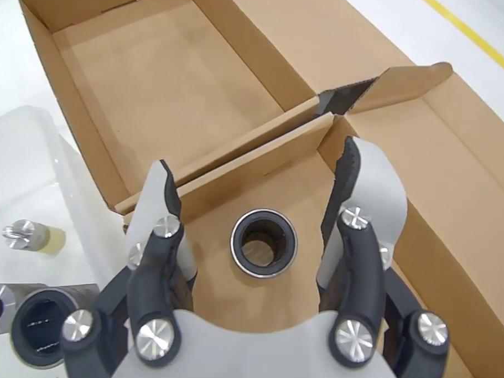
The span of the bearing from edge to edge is 5.0 cm.
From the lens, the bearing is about 22.9 cm away.
